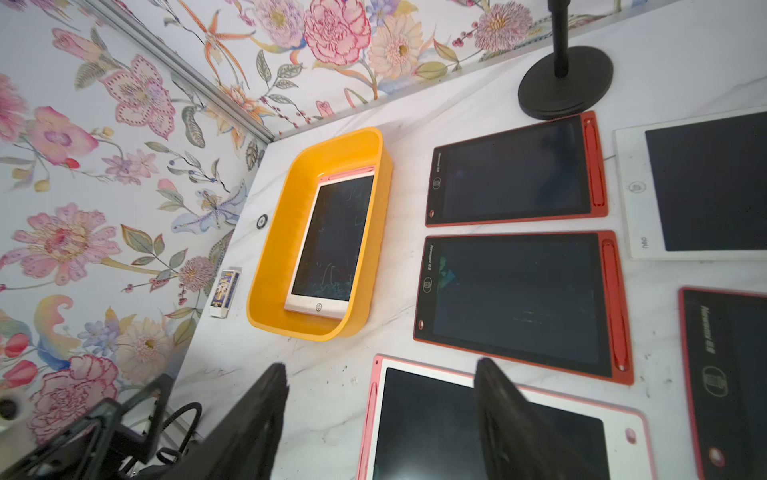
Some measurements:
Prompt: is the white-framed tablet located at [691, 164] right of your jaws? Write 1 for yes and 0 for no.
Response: 1

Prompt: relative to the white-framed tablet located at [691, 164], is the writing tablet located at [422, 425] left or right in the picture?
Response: left

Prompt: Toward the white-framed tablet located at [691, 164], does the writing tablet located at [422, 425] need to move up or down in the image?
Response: up

